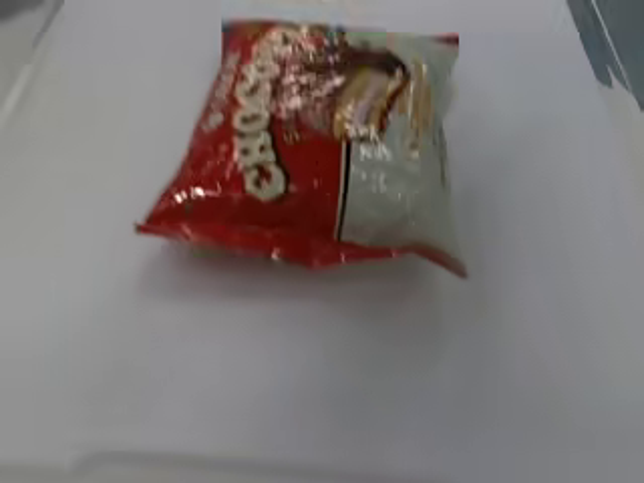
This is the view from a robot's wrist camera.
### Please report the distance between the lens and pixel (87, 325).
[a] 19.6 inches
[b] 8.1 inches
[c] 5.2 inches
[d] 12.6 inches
d

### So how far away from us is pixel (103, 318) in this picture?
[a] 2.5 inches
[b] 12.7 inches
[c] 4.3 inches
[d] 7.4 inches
b

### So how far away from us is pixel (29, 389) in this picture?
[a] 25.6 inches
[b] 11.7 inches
b

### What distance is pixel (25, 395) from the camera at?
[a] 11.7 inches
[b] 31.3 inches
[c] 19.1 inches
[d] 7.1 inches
a

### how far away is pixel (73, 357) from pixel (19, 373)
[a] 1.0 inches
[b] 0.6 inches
a

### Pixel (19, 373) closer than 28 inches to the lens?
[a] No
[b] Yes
b

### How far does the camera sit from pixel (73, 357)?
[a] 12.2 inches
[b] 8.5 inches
a

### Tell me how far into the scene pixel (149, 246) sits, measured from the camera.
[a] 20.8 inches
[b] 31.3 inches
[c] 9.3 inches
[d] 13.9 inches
d

